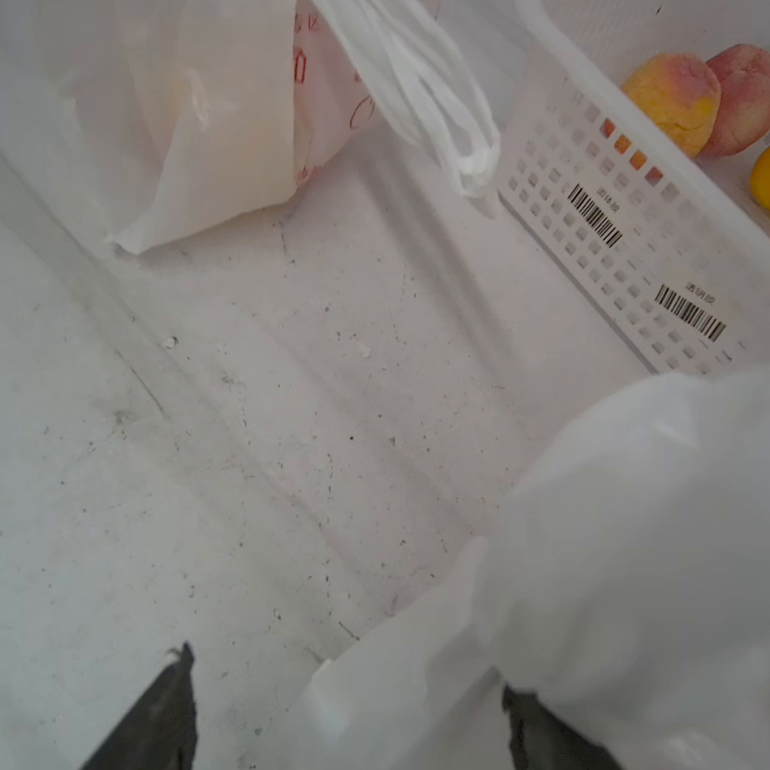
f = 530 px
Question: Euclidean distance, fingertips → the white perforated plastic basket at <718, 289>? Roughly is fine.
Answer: ~25 cm

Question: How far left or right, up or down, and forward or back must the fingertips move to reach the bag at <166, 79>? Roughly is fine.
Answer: Left: 8 cm; up: 10 cm; forward: 17 cm

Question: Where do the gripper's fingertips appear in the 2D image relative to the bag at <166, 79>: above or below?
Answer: Below

